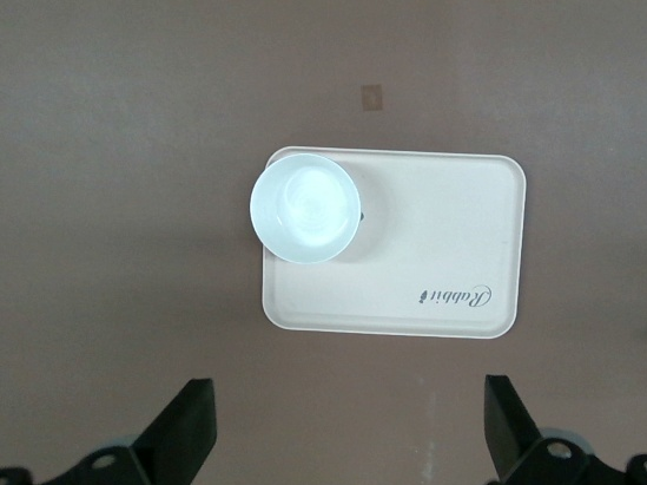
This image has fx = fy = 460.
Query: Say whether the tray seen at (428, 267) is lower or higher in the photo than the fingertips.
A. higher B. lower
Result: A. higher
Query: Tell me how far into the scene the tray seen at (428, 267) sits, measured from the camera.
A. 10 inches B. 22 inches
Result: B. 22 inches
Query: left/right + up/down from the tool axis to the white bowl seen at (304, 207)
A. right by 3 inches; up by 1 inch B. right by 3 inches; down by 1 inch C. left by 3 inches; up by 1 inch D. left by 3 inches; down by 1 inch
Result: C. left by 3 inches; up by 1 inch
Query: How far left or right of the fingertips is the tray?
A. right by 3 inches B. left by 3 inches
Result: A. right by 3 inches
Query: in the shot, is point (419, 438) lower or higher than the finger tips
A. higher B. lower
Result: B. lower
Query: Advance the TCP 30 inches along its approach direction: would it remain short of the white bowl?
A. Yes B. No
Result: B. No
